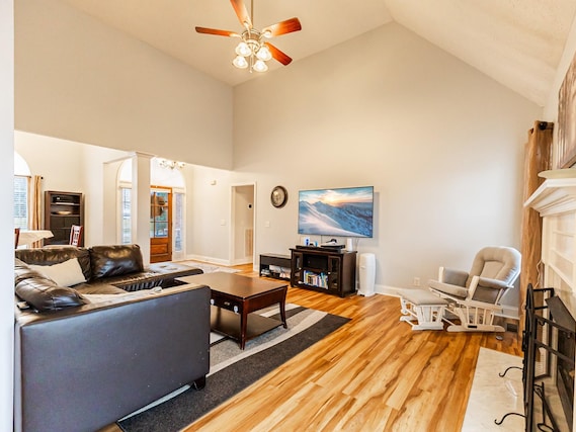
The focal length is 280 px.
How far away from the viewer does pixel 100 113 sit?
185 inches

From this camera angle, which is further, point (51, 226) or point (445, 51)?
point (51, 226)

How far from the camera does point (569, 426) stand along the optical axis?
50.6 inches

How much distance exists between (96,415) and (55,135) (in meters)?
4.24

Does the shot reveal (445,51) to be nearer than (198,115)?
Yes

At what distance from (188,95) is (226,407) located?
570 centimetres

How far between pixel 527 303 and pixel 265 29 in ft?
11.0

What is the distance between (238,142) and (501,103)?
16.4ft

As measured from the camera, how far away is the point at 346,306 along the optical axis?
3.92 m

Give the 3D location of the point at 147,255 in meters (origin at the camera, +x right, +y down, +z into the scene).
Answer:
(-2.57, 0.73, 5.31)

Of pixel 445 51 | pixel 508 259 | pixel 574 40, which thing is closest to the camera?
pixel 574 40

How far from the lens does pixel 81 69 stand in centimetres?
448

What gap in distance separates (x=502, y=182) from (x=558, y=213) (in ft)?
6.19

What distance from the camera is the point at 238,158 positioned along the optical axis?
6.63m

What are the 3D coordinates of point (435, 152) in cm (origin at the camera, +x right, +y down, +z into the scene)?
(213, -92, 394)

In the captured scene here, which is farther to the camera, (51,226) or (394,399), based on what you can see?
(51,226)

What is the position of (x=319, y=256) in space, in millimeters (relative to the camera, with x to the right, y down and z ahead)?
(550, 695, 4810)

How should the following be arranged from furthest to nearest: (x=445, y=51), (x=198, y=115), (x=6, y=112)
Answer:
(x=198, y=115) → (x=445, y=51) → (x=6, y=112)

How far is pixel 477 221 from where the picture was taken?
3.60 meters

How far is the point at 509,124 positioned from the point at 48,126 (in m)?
6.24

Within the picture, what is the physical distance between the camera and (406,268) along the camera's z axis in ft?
13.8

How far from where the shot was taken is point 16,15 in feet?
12.8

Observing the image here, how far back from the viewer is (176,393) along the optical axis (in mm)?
2004
